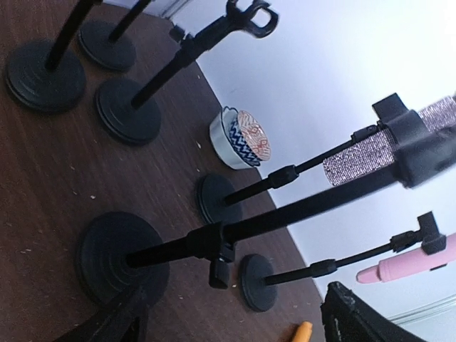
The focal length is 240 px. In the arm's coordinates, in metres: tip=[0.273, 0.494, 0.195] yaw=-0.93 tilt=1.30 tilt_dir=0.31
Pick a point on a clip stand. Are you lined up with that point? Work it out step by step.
Clip stand: at (132, 119)
Where the gripper would land if it went straight down: (94, 308)
Offset right in the image: about -0.031 m, after correcting for the viewing angle (in raw pixels, the point is right of the landing spot)
Offset up in the image: about 0.231 m
Image right, in the arm's axes = (cos(yaw), sin(yaw)) = (cos(-0.93), sin(-0.93)) = (0.598, -0.802)
Image up, in the arm's axes = (-sin(yaw), cos(yaw)) = (0.802, 0.598)
Move = offset right * image right + offset up * image up = -0.031 * (0.598, -0.802) + 0.231 * (0.802, 0.598) = (0.167, 0.163) m
Goal = tip + move = (0.273, 0.494) + (0.167, 0.163) = (0.440, 0.657) m
Distance to move = sqrt(0.167^2 + 0.163^2) = 0.233 m
Lined up (within 0.02 m)? 0.233 >= 0.02, so no
